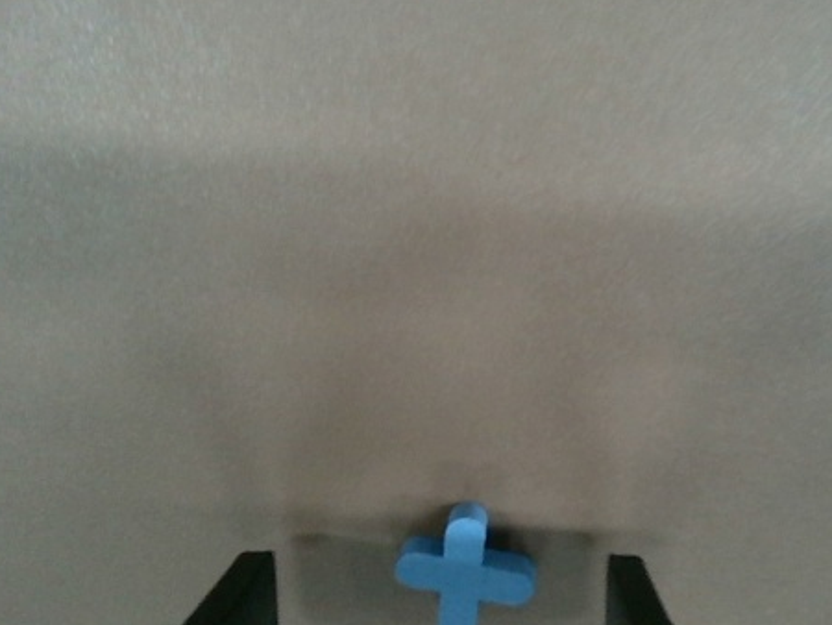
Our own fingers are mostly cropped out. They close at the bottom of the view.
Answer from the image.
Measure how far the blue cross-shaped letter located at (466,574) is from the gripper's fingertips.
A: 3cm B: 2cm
B
